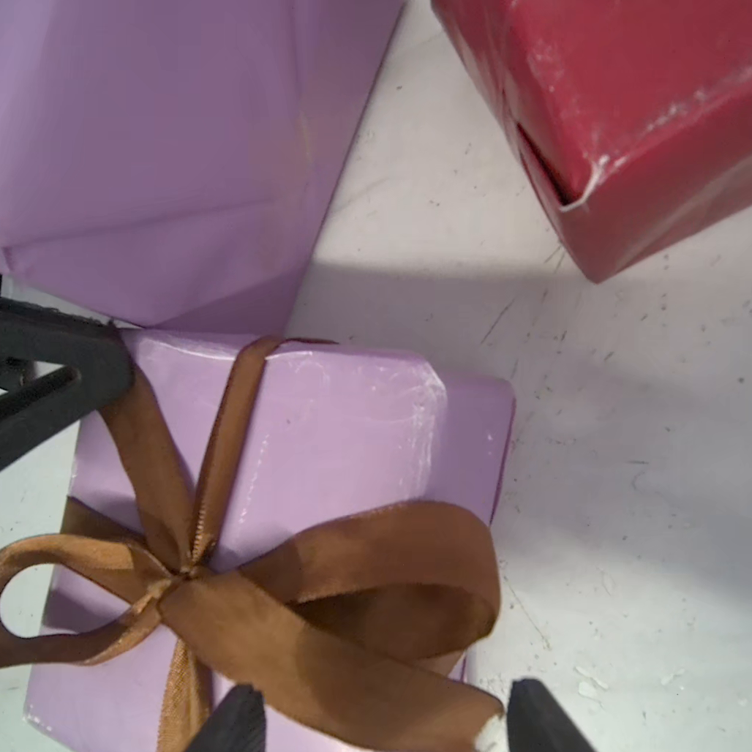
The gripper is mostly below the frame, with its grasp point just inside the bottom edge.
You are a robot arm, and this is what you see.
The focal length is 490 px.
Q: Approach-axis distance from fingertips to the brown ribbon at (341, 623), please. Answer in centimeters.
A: ~2.7 centimeters
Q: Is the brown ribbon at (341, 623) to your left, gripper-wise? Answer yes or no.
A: yes
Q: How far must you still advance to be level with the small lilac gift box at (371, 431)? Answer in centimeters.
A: ~5.1 centimeters
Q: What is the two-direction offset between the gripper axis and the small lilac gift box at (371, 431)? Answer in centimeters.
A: left 0.3 centimeters and up 3.0 centimeters
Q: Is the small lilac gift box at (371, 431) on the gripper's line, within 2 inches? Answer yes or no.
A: yes
